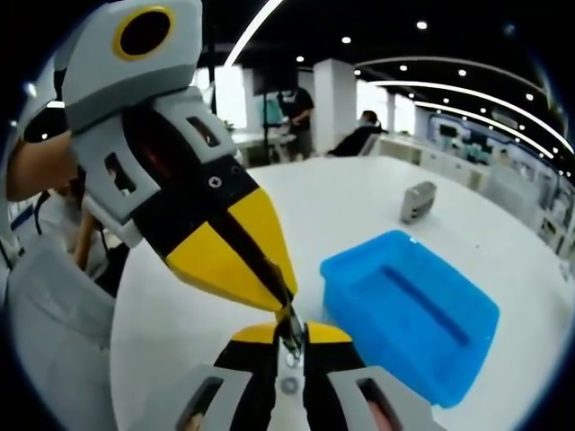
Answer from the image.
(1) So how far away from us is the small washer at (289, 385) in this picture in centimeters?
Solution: about 11.6 centimeters
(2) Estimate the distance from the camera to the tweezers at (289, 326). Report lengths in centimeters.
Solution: about 8.4 centimeters
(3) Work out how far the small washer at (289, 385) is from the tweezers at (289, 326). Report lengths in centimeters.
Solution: about 8.9 centimeters
